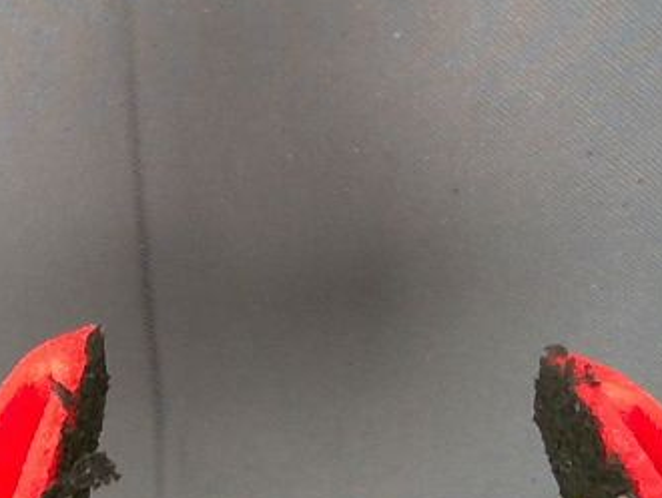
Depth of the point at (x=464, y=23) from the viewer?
Estimated at 18.0 cm.

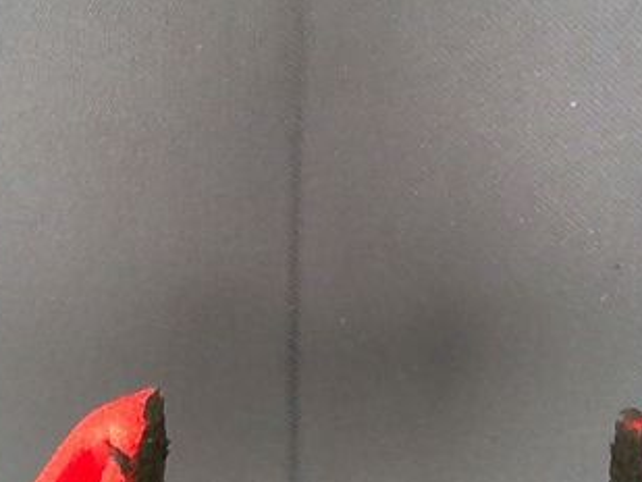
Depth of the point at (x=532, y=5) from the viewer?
Estimated at 17.2 cm.

